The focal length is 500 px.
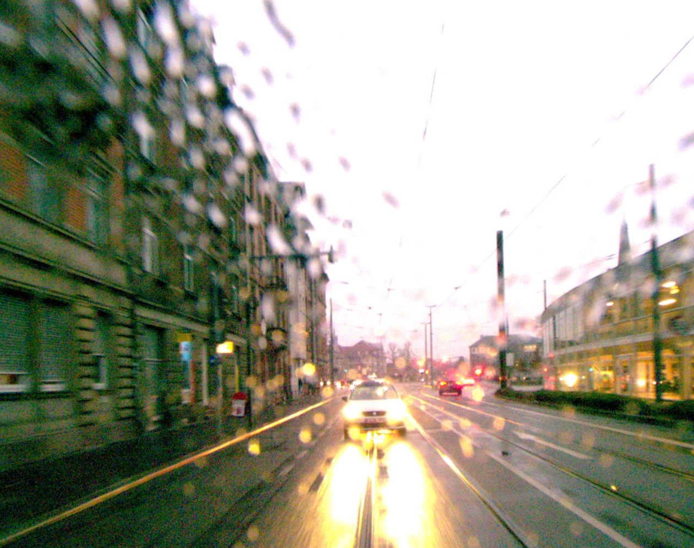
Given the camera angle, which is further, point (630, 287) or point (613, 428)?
point (630, 287)

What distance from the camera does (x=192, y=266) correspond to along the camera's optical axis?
66.1 ft

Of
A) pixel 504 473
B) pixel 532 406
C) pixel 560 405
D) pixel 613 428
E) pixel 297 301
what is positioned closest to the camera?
pixel 504 473

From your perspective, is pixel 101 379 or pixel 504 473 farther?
pixel 101 379

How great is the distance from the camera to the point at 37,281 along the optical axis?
10.8m

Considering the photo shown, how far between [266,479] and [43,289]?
6.42 m

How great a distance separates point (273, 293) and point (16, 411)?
2300cm

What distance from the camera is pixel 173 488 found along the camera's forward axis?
7.84m

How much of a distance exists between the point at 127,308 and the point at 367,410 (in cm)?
716

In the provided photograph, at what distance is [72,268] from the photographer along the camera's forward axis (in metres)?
12.0

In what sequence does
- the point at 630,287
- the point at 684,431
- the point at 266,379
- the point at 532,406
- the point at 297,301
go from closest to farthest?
the point at 684,431
the point at 532,406
the point at 630,287
the point at 266,379
the point at 297,301

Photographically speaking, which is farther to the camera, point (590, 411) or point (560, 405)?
point (560, 405)

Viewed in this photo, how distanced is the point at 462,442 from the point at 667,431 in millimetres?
6017

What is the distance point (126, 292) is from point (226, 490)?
819 cm

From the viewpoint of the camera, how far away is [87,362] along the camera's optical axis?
39.1 ft

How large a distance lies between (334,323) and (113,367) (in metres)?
57.5

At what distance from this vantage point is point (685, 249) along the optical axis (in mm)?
20865

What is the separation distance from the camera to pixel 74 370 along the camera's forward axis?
11.5 meters

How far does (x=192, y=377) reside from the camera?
16.8 meters

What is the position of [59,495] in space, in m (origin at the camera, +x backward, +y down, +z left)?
(-7.30, 3.36, 4.39)

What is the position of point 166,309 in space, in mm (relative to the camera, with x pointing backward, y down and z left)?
(-16426, 1225, 5761)

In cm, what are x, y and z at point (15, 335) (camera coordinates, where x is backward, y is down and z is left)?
(-1024, 129, 658)

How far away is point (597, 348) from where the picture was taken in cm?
2867
